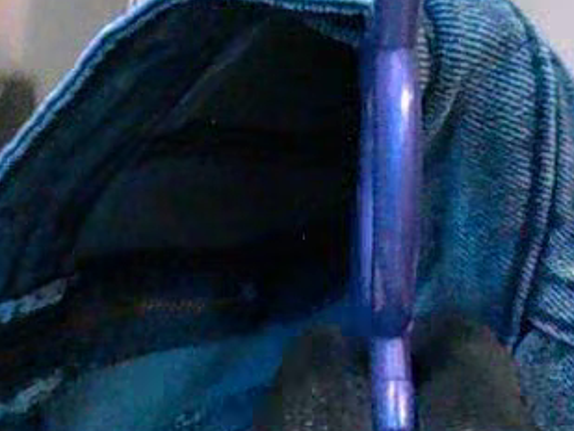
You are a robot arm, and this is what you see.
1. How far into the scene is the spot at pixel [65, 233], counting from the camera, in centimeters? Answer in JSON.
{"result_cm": 17.0}
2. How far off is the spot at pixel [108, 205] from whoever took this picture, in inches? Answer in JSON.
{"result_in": 6.6}
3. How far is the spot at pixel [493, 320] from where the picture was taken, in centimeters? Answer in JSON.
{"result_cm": 11.4}
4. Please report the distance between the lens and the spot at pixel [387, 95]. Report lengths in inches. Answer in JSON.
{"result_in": 3.3}
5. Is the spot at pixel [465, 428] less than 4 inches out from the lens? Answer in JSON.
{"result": true}
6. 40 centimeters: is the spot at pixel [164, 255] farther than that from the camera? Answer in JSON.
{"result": false}
